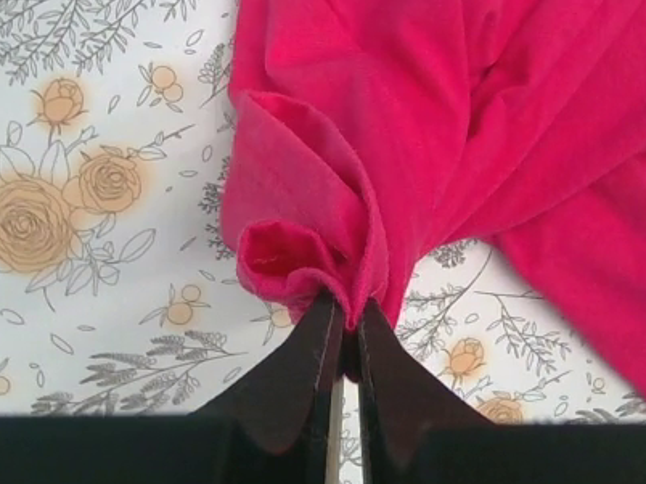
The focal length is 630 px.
Along the viewing direction, how far away is pixel 498,314?

30.8 centimetres

Work out how far pixel 498,314 is from pixel 447,270.

3.5 centimetres

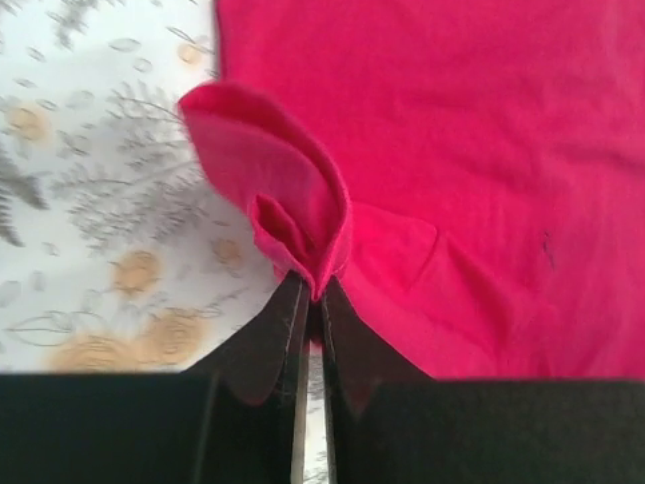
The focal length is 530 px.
Along the viewing direction, how far away is pixel 151,88?

23.8 centimetres

Work out how far pixel 35,166 is from pixel 275,138.

12.2 centimetres

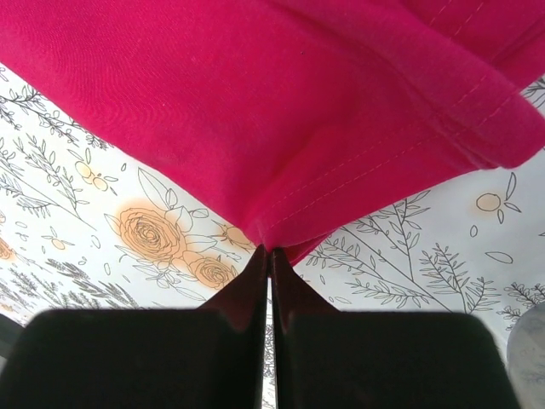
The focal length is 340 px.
Along the viewing direction, how far away is pixel 157,164?

14.3 centimetres

Work out how far pixel 436,209 is from pixel 204,155.

9.5 centimetres

